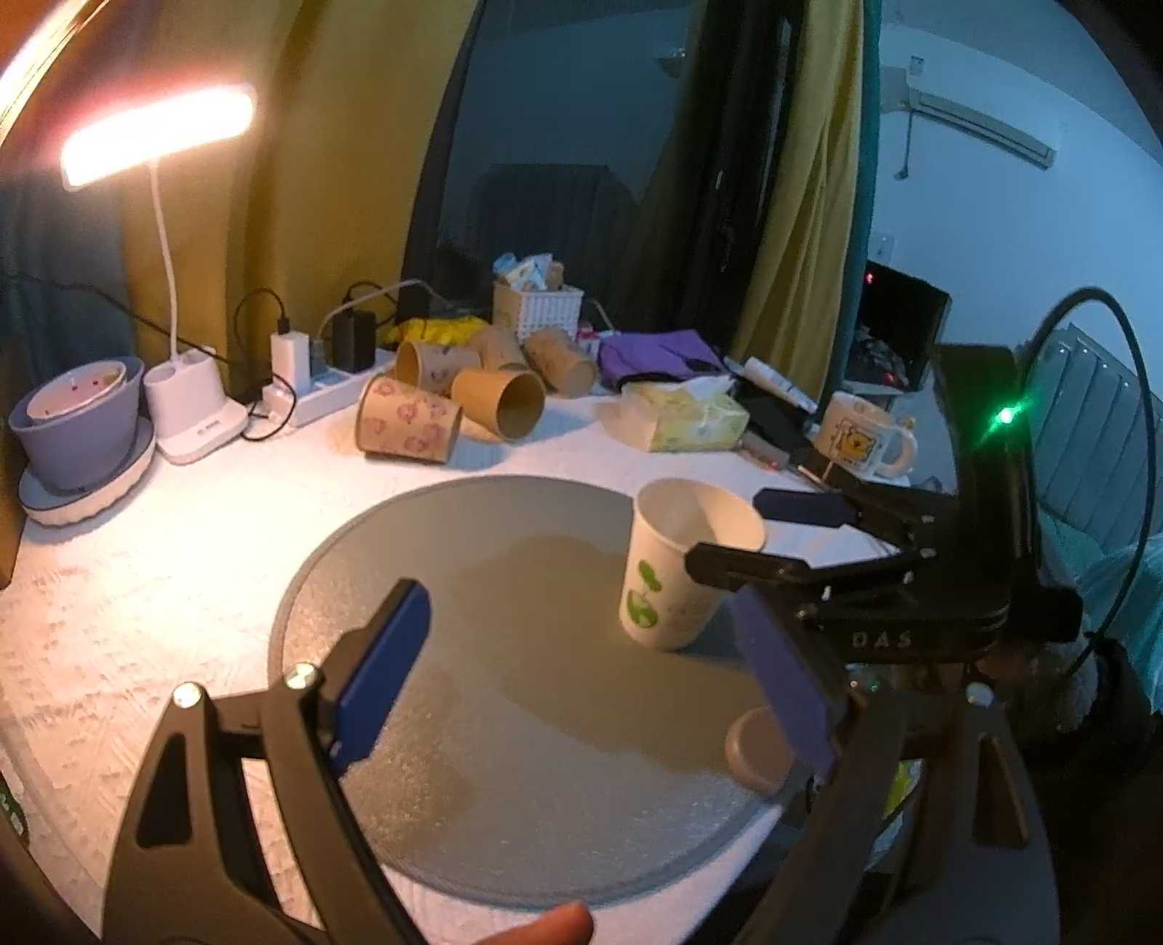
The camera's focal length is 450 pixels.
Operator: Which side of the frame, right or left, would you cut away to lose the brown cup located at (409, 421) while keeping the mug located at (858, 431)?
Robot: Left.
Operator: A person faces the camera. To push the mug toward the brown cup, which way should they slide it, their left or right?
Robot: Right.
